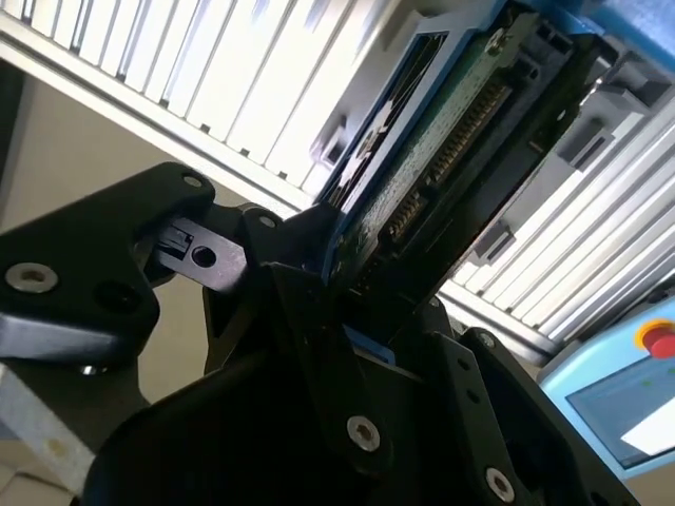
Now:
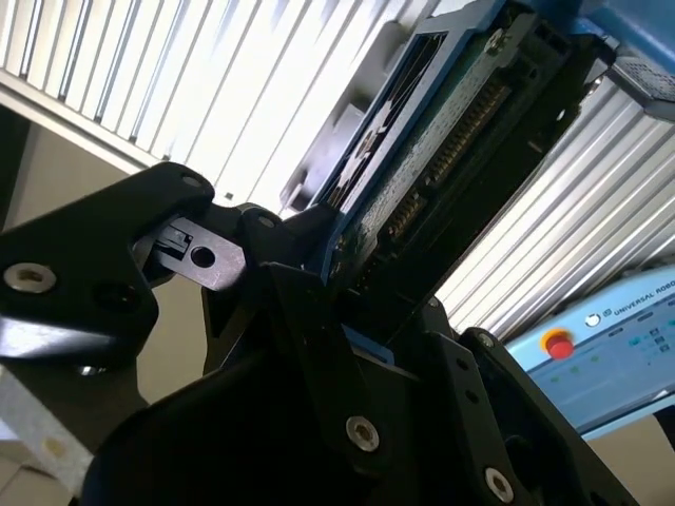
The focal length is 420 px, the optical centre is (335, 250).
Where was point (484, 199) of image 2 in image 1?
moved
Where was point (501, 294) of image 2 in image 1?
[579, 276]
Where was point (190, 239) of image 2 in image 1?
moved
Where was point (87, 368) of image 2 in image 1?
on the gripper
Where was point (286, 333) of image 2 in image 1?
on the gripper
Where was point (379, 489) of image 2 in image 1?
on the gripper
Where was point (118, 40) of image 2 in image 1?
out of view
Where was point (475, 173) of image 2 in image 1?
moved
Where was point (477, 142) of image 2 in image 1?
moved
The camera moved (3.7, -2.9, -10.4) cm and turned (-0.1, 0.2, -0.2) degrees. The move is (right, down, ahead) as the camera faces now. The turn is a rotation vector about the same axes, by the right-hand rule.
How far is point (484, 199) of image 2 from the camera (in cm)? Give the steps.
In image 1: it moved, so can't triangulate
Depth by eye ≈ 10.5 cm
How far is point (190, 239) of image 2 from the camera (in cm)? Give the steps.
In image 1: it moved, so can't triangulate
Depth by eye ≈ 10.5 cm
